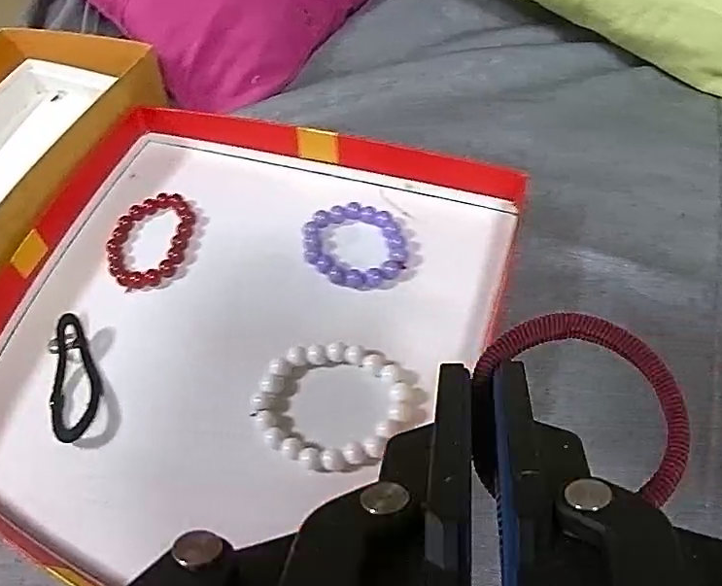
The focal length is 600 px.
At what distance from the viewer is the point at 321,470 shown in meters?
0.249

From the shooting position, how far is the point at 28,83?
1.377ft

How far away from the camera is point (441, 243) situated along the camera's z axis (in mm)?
316

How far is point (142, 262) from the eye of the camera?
0.329m

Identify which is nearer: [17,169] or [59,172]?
[59,172]

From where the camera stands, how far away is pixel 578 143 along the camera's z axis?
1.214ft

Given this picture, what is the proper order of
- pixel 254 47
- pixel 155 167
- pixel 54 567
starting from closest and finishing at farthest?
pixel 54 567, pixel 155 167, pixel 254 47

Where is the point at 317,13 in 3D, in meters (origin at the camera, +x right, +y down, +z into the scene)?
(-0.042, -0.222, 0.443)

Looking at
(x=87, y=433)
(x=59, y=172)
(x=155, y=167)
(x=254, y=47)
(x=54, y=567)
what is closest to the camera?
(x=54, y=567)

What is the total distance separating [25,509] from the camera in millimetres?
251

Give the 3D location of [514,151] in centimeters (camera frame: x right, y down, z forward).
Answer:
(9.8, -9.1, 36.8)

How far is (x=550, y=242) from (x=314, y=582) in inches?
11.10

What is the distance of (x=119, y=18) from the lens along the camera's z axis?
1.322 ft

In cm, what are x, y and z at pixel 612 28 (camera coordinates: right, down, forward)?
(19.2, -20.6, 40.2)

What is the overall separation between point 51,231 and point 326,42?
26.2 centimetres

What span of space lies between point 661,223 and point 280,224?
0.740ft

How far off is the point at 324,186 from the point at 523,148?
0.434 ft

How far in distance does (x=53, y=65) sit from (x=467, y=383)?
0.438 meters

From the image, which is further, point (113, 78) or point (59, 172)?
point (113, 78)

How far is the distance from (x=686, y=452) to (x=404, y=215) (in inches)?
9.23

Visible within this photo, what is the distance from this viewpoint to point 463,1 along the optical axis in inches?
18.45

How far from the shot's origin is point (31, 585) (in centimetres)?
23.9

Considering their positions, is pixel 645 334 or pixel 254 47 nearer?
pixel 645 334
